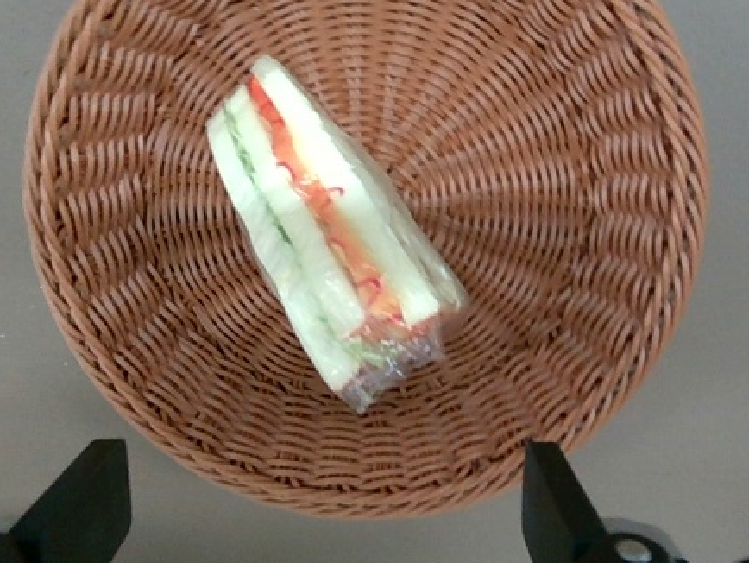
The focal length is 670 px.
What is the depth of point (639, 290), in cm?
29.7
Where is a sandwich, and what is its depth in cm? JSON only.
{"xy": [333, 230], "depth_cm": 23.7}
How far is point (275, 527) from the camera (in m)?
0.379
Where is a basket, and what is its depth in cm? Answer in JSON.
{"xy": [566, 161], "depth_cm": 32.0}
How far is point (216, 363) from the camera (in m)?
0.340
